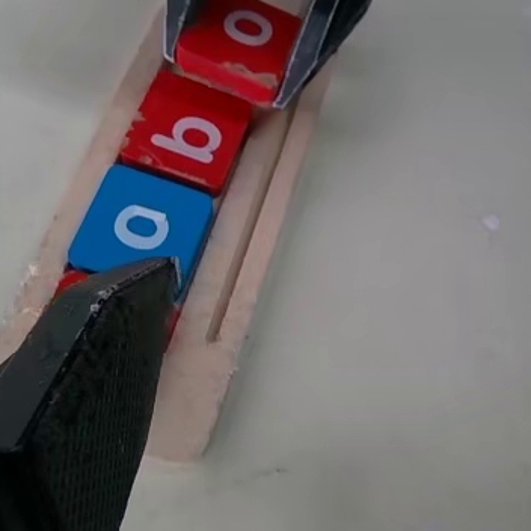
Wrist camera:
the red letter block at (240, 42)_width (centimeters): 2.9
